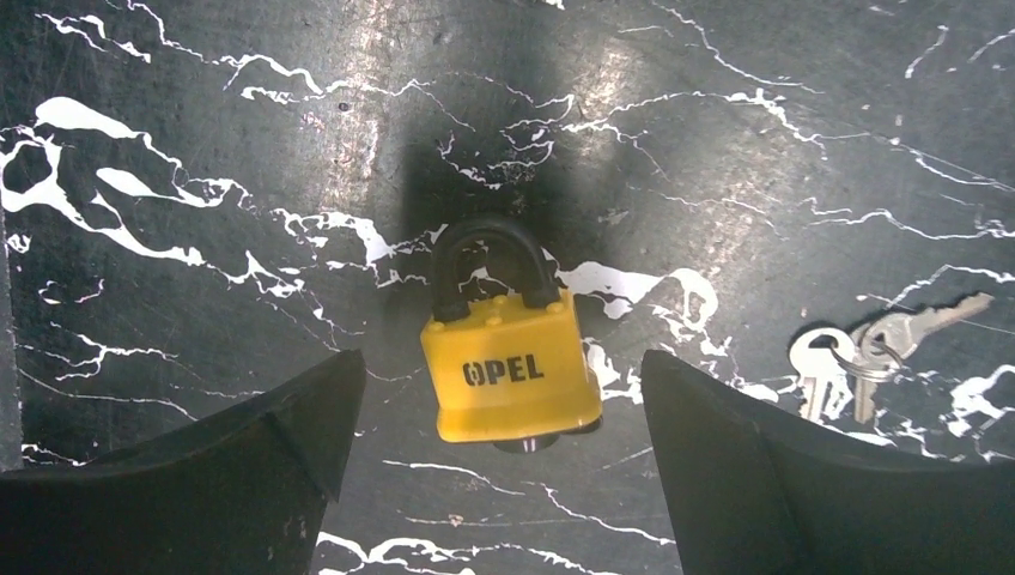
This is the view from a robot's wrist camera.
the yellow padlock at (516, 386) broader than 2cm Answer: Yes
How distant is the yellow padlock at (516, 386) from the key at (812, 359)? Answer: 10.1cm
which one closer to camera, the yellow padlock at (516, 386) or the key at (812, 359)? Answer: The yellow padlock
